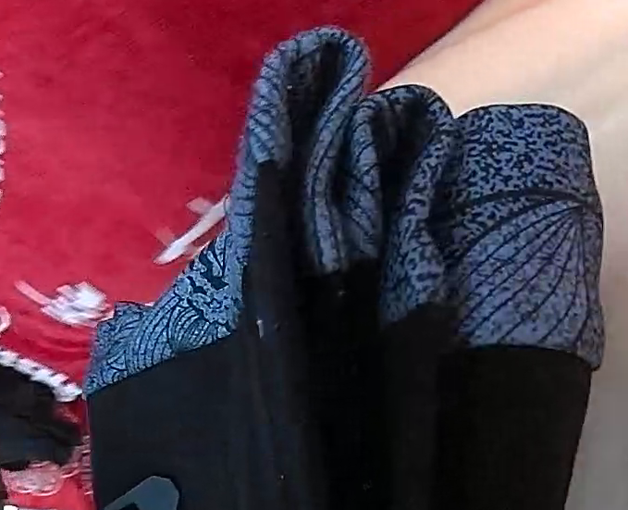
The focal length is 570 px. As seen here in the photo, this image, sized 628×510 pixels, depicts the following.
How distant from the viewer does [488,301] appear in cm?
8.6

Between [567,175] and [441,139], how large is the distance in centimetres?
2.2

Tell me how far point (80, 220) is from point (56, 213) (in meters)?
0.023

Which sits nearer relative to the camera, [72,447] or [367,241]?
[367,241]

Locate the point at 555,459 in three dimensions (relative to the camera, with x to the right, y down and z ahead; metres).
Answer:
(0.037, 0.030, 0.078)

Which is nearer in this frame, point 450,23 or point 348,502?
point 348,502

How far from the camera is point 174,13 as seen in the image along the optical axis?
0.690ft

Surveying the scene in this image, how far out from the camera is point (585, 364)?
83 mm

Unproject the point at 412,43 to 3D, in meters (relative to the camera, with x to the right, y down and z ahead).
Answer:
(0.035, -0.084, 0.211)

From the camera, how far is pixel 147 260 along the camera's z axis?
46.3 centimetres

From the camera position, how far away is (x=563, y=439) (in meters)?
0.079

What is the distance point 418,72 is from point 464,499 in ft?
0.614

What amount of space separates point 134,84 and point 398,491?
0.774 feet

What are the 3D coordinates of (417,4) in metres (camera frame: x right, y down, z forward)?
(0.032, -0.092, 0.190)

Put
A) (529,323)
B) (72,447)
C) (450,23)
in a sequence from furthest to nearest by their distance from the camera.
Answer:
1. (72,447)
2. (450,23)
3. (529,323)

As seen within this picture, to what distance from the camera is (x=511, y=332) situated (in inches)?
3.28

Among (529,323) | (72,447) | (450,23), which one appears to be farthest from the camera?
(72,447)

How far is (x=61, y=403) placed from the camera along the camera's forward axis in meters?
1.481

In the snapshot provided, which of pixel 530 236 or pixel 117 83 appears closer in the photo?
pixel 530 236

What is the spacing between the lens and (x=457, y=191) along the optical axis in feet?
0.309

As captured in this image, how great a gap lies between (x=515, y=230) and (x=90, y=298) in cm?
58.5

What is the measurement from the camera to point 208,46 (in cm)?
22.5
